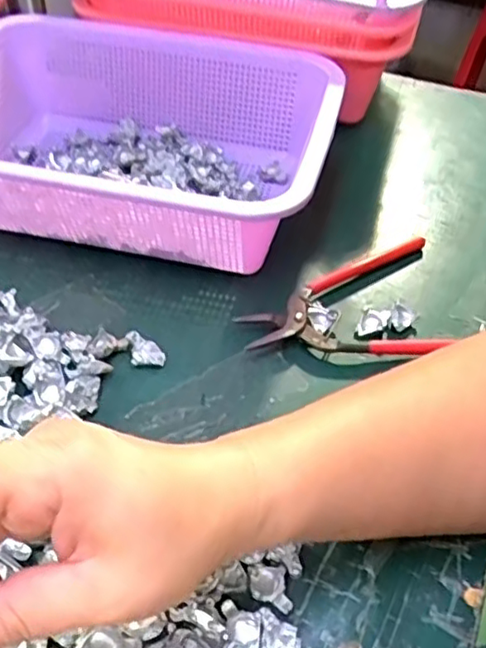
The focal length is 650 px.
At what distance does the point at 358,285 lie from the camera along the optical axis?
422mm

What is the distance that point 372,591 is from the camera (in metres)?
0.283

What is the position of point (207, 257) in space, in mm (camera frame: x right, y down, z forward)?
(-22, -40, 416)

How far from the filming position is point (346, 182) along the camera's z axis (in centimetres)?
49.9

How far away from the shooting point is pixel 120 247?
1.398 ft

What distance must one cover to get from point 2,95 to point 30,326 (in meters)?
0.211

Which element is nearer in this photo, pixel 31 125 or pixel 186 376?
pixel 186 376

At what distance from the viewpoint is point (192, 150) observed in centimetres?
49.2

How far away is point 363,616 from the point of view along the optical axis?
0.903 feet

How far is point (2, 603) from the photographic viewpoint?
7.53 inches

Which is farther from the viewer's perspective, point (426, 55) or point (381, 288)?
point (426, 55)

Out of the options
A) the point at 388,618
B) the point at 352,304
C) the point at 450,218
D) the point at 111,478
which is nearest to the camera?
the point at 111,478

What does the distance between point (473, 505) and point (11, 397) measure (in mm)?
231

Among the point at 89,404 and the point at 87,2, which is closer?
the point at 89,404

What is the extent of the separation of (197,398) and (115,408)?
0.147 ft

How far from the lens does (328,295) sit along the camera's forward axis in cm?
40.9

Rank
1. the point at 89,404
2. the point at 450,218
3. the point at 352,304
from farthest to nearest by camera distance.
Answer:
the point at 450,218
the point at 352,304
the point at 89,404

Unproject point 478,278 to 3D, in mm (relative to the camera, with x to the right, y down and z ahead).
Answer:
(154, -29, 432)

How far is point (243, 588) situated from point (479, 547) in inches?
4.48

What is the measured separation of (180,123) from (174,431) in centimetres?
26.3

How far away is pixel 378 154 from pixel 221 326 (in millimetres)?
233

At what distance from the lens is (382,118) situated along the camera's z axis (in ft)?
1.839

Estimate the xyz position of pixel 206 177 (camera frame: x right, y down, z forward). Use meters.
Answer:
(-0.025, -0.099, 0.461)
